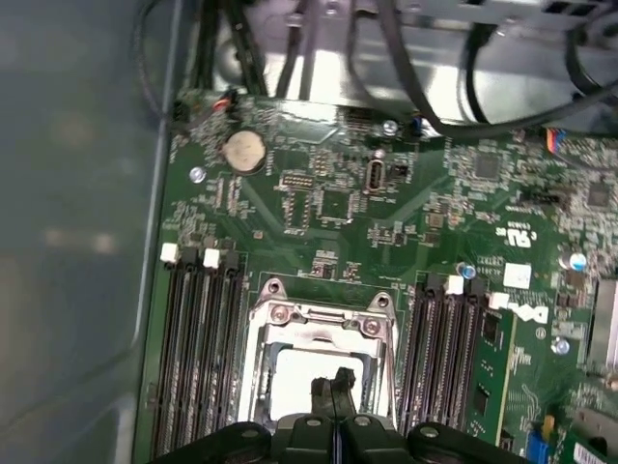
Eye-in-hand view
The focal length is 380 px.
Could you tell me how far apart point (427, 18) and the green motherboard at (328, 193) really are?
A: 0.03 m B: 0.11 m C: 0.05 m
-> B
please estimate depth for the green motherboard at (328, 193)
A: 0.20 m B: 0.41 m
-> A
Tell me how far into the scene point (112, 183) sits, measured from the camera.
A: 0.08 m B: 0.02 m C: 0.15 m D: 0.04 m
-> C
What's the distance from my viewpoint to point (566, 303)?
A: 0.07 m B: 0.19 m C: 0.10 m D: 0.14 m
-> B
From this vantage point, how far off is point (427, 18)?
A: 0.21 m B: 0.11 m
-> A
